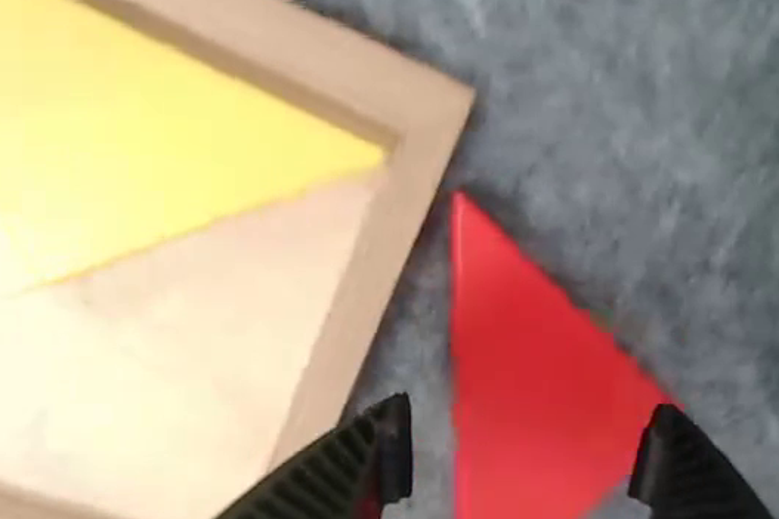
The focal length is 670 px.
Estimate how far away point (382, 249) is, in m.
0.123
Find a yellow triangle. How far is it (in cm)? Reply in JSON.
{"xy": [136, 147], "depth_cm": 11.6}
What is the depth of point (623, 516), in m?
0.152
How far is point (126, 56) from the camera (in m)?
0.112
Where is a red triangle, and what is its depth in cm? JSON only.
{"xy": [529, 398], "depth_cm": 13.4}
